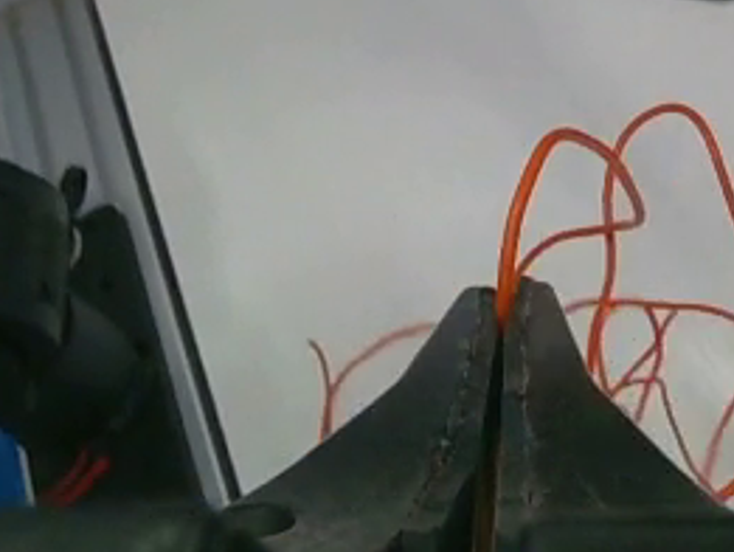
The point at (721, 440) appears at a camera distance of 0.418 m.
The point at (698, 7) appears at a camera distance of 0.513 m.
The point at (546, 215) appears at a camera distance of 0.494 m.
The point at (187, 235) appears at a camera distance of 0.574 m.
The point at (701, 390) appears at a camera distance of 0.430 m.
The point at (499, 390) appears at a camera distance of 0.107 m.
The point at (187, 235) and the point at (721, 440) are 0.285 m apart.
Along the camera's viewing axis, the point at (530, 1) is 0.556 m out.
